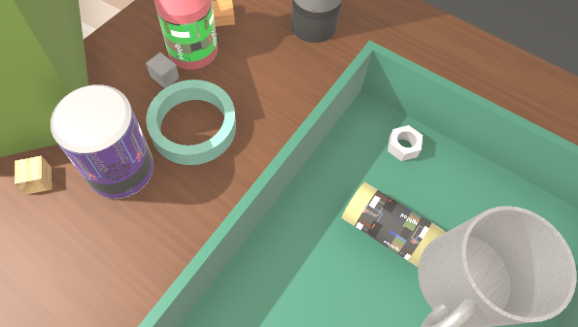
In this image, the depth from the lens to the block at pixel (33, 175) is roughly 19.2 inches.
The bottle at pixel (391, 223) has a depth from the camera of 18.3 inches.
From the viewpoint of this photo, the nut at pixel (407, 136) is 21.6 inches away.
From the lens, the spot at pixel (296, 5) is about 22.9 inches away.
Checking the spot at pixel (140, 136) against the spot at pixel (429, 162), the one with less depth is the spot at pixel (140, 136).
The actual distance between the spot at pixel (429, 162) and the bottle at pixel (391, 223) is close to 4.5 inches.
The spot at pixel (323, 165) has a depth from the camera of 21.1 inches.
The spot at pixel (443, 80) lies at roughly 19.9 inches from the camera.
